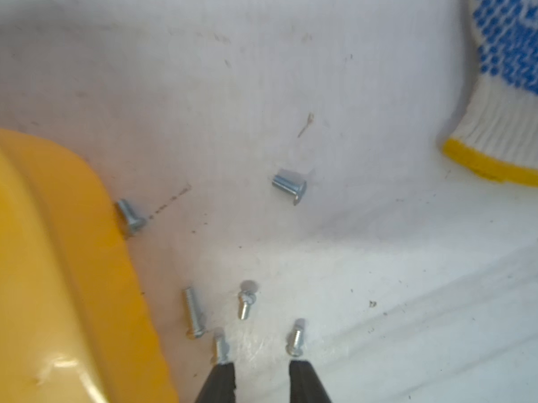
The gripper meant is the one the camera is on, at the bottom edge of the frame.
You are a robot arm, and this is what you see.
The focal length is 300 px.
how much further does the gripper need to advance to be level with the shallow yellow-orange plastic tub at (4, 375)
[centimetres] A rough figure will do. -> Approximately 4 centimetres.
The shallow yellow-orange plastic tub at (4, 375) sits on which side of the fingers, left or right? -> Left.
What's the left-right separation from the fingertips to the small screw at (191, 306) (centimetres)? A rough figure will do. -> Left 4 centimetres.
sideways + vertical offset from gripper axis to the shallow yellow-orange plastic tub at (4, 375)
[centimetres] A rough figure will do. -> Left 14 centimetres; down 6 centimetres.
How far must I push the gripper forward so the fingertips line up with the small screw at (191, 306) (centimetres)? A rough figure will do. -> Approximately 6 centimetres.
